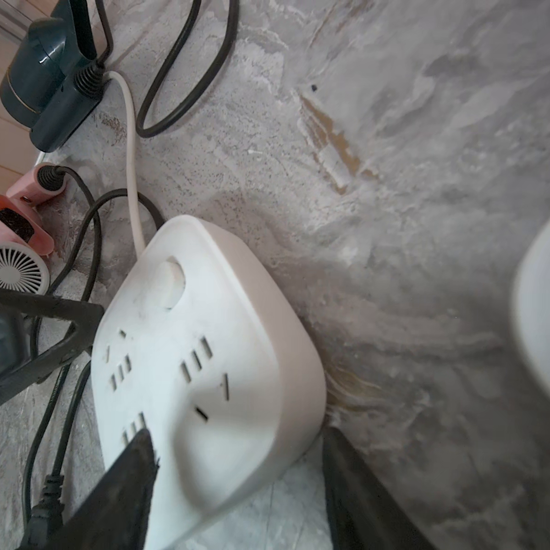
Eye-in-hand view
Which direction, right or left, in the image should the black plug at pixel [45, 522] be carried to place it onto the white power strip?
right
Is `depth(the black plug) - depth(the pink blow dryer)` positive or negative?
negative
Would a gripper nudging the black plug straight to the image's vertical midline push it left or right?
right
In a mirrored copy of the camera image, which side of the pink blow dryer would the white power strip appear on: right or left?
left
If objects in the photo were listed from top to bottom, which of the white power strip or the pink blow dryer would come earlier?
the pink blow dryer
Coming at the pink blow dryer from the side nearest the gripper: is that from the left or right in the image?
right
